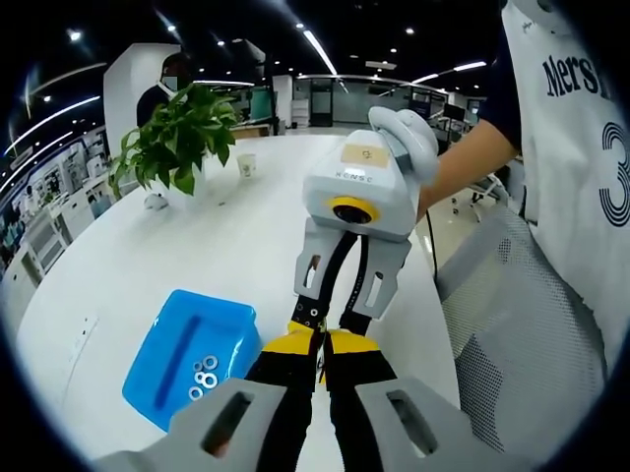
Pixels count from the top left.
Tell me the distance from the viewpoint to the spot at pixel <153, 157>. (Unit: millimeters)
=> Its depth is about 343 mm.
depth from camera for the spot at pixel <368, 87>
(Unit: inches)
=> 186.2 in from the camera.
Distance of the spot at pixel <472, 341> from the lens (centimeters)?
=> Roughly 19.7 cm from the viewpoint.
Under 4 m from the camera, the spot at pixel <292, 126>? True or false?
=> False.
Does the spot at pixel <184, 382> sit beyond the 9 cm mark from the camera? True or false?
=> True.
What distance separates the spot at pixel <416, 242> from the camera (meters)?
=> The depth is 0.380 m.
